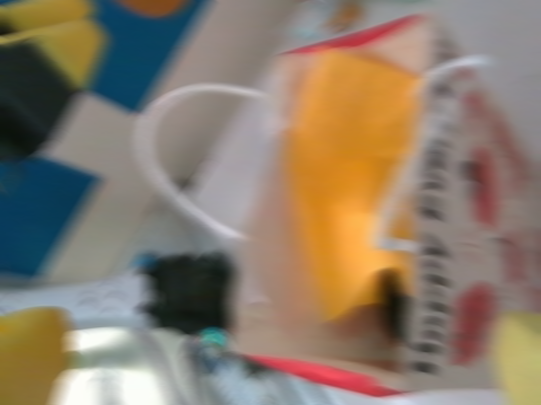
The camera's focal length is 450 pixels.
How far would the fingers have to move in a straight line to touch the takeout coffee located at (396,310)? Around 28.5 centimeters.
